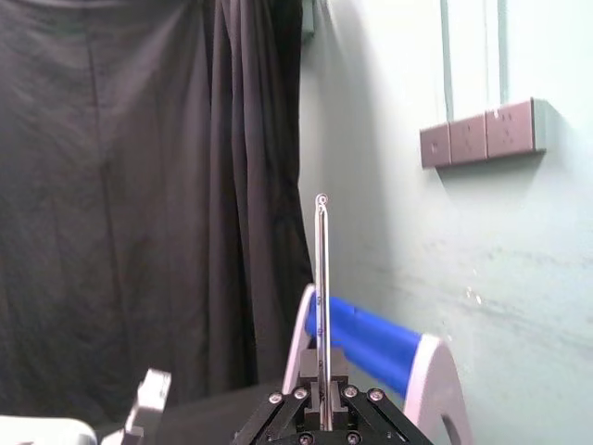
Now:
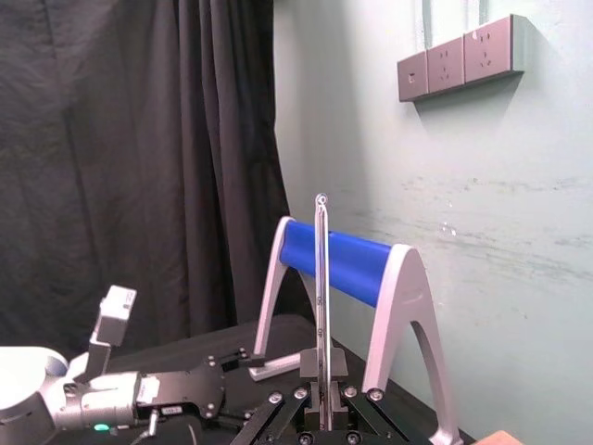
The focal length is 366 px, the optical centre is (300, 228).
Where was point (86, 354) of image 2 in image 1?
[119, 435]
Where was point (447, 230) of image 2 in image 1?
[471, 296]
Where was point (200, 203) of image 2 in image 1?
[224, 257]
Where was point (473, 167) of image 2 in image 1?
[497, 236]
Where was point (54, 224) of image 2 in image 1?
[83, 272]
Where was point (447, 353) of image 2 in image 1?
[474, 424]
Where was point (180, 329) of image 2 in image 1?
[198, 381]
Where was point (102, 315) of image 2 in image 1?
[139, 404]
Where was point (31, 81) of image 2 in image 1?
[74, 139]
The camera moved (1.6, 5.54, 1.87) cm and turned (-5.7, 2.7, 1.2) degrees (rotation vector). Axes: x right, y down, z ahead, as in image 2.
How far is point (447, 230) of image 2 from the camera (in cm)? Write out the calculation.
Match in image 1: (471, 296)
Lens distortion: small
Corrected for the turn = (471, 296) rotated by (5.7, -2.7, -1.2) degrees = (449, 255)
Shift in y = 255 - 230 = 25 px
Pixels from centre = 255 - 228 = 27 px
Depth = (focal length * move down - pixels from centre * move ahead) / shift = (366 * 5.54 - 27 * 1.87) / 25 = (2027.64 - 50.49) / 25 = 1977.15 / 25 = 79.1 cm
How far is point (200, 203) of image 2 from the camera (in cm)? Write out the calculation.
Match in image 1: (224, 257)
Lens distortion: small
Corrected for the turn = (224, 257) rotated by (5.7, -2.7, -1.2) degrees = (206, 222)
Shift in y = 222 - 203 = 19 px
Pixels from centre = 222 - 228 = -6 px
Depth = (focal length * move down - pixels from centre * move ahead) / shift = (366 * 5.54 - (-6) * 1.87) / 19 = (2027.64 - (-11.22)) / 19 = 2038.86 / 19 = 107.3 cm
